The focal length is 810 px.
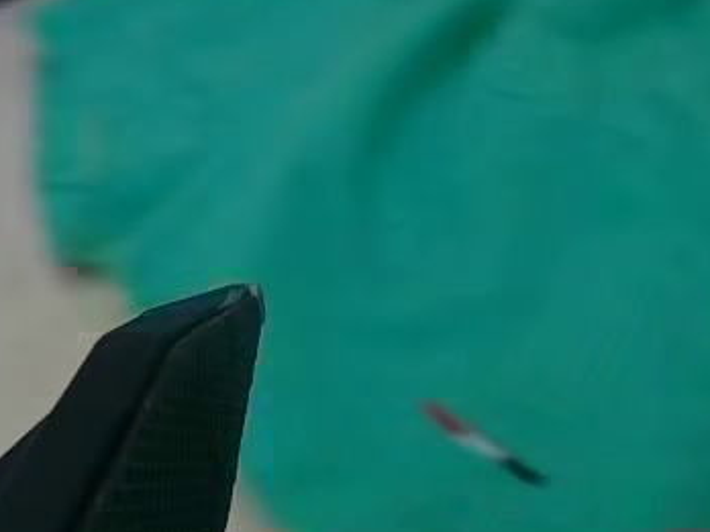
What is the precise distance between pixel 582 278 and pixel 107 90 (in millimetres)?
233

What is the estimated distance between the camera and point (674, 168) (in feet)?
0.750

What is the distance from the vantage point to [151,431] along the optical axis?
73 millimetres

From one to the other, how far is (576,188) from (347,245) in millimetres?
69

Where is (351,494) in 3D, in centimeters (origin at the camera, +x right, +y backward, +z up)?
(0.0, -17.3, -4.8)

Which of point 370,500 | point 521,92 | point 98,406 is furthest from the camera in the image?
point 521,92

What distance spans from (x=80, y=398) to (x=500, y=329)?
13.9 centimetres

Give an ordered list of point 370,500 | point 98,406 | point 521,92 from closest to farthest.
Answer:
point 98,406 < point 370,500 < point 521,92

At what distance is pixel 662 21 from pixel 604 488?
0.207 meters

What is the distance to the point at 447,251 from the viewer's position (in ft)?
0.729

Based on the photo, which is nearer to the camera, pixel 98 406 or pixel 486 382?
pixel 98 406

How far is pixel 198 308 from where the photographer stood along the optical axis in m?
0.094

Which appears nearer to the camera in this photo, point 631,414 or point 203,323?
point 203,323

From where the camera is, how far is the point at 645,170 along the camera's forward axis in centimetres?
23.1

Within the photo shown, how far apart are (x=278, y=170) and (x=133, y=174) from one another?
74 mm

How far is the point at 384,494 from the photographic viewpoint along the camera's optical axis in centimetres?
17.1

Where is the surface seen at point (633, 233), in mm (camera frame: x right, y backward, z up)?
(76, -213, 9)

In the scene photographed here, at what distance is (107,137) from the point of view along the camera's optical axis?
1.057 feet

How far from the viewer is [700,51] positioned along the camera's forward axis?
10.76 inches

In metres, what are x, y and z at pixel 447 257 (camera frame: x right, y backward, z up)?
(0.026, -0.220, 0.002)

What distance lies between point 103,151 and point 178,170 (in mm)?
46

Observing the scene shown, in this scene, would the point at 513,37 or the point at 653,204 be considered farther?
the point at 513,37

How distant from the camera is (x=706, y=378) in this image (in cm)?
17.2
